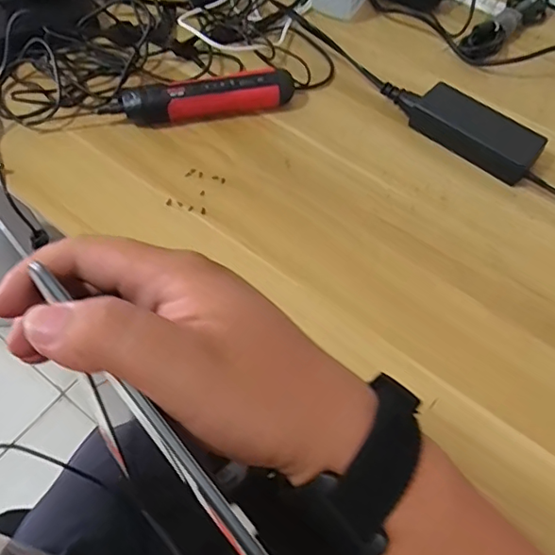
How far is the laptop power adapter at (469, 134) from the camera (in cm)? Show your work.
Edges: (416, 99), (533, 165)
Physical span across the view: about 13.6 cm
Span in pixels = sqrt((533 - 416)^2 + (165 - 99)^2) = 134 px
Focal length: about 530 px
Depth = focal length * physical span / span in pixels = 530 * 13.6 / 134 = 53.8 cm
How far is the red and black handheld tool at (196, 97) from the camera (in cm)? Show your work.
Edges: (121, 109), (294, 87)
Physical span across the view: about 18.4 cm
Span in pixels = sqrt((294 - 121)^2 + (109 - 87)^2) = 174 px
Depth = focal length * physical span / span in pixels = 530 * 18.4 / 174 = 56.0 cm
